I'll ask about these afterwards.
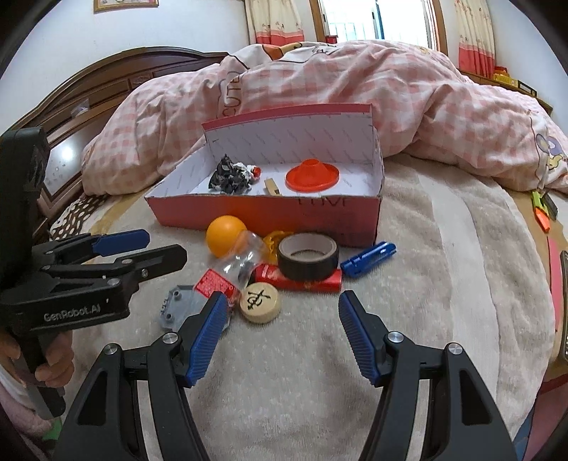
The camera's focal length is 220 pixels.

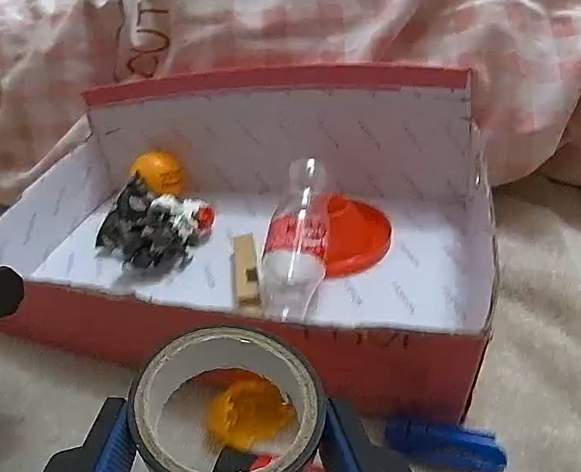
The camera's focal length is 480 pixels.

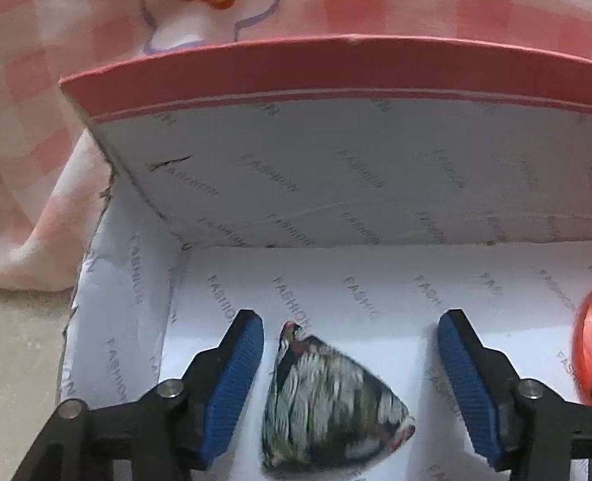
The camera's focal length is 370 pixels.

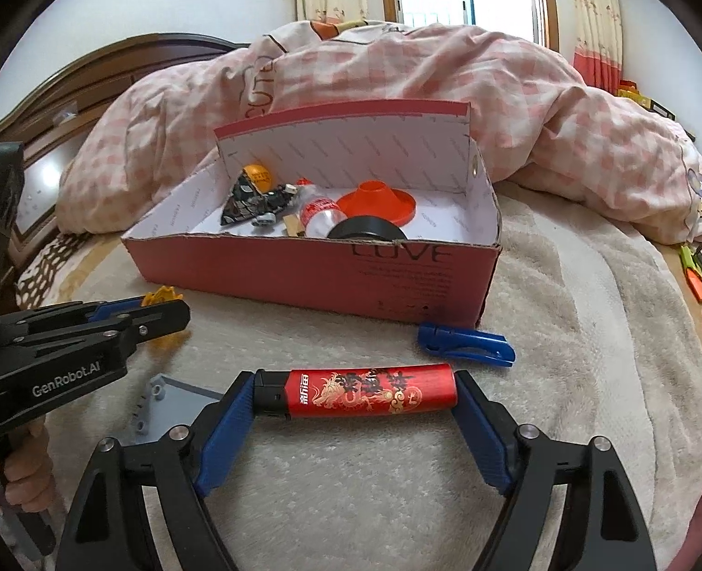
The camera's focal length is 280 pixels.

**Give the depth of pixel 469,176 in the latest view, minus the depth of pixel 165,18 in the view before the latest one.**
4.2 inches

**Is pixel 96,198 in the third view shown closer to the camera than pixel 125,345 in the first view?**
yes

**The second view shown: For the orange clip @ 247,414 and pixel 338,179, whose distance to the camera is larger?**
pixel 338,179

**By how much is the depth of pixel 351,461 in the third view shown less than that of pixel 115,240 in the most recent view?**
8.9 inches

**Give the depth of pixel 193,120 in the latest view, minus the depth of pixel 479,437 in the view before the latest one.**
7.9 inches

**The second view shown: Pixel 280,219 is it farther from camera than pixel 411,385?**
yes

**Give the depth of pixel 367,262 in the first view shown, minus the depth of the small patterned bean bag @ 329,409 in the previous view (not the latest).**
2.3 inches

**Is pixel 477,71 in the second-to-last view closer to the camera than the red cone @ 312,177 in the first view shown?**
yes

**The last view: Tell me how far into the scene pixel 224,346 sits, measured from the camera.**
5.9 inches

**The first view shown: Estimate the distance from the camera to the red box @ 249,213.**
7.7 inches

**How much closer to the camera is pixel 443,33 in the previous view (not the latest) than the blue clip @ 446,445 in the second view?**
2.9 inches

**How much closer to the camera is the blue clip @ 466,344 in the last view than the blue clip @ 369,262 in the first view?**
1.5 inches

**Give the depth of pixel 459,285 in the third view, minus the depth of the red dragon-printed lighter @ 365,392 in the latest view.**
1.2 inches

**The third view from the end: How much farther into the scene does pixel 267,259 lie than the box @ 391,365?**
2.4 inches

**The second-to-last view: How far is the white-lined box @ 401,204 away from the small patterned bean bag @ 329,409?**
2.8 inches

